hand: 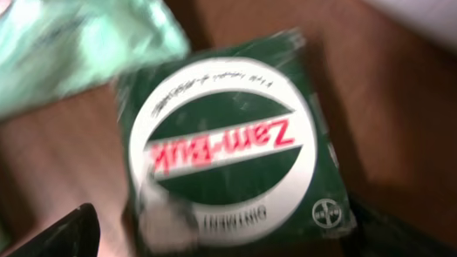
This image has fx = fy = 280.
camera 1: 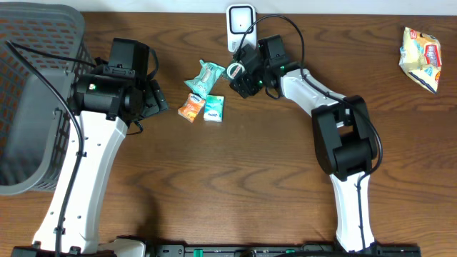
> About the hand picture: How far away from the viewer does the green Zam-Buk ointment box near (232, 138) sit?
Somewhere near 8.5 centimetres.
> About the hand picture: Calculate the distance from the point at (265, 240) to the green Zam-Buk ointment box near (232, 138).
Estimated: 3.0 centimetres.
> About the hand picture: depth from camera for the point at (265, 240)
Approximately 8.0 centimetres.
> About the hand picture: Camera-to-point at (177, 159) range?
Around 8.5 centimetres.
